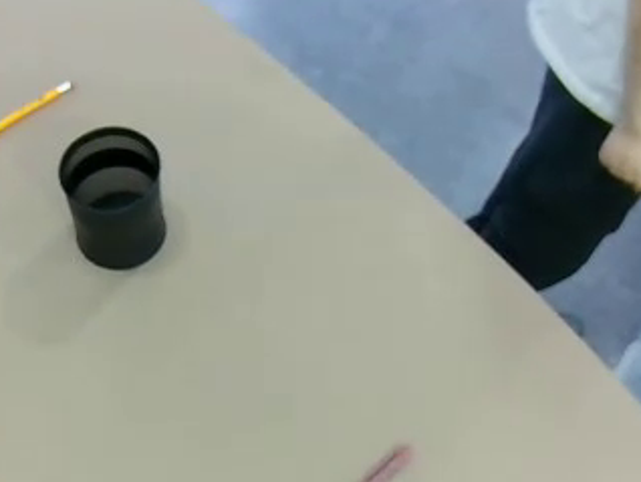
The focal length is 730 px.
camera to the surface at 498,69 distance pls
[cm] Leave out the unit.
215.1

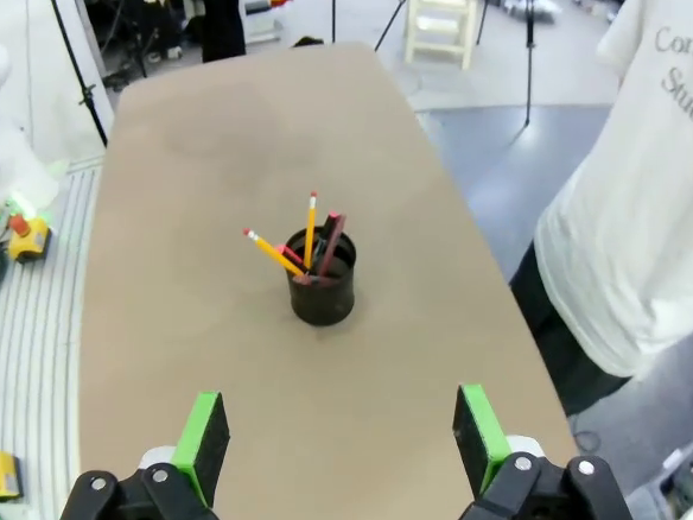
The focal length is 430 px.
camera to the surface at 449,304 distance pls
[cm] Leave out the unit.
55.4

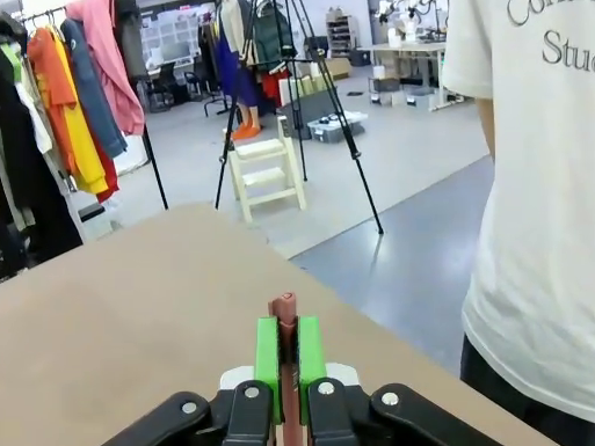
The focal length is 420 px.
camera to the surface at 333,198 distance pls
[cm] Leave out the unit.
295.2

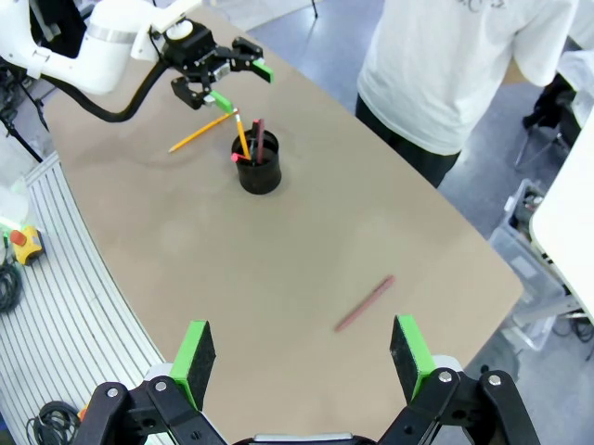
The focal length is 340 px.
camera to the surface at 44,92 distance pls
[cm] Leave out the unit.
202.6

